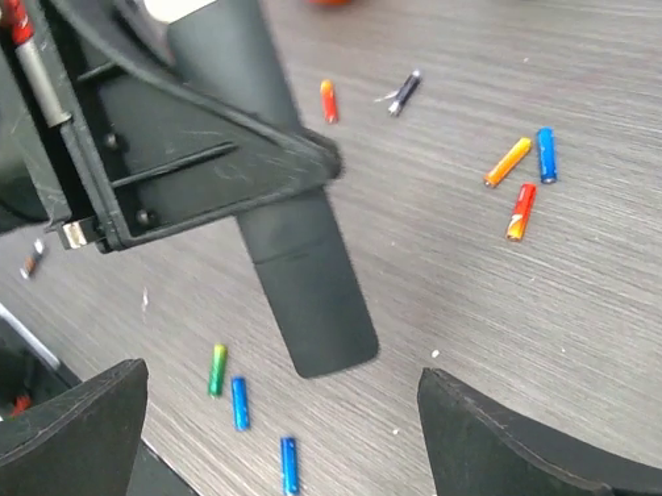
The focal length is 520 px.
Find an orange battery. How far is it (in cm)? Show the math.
Pixel: (520, 150)
Edge pixels: (487, 185), (530, 139)
Apparent size = √((530 - 487)² + (185 - 139)²) = 63 px
Real size ≈ 4.6 cm
Depth = focal length × real size / apparent size = 520 × 4.6 / 63 = 38.0 cm
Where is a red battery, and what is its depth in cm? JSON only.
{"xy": [328, 91], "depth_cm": 47.0}
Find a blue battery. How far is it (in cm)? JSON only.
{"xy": [546, 134], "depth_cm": 37.3}
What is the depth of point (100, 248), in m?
0.203
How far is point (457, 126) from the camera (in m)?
0.415
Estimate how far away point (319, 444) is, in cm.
38.2
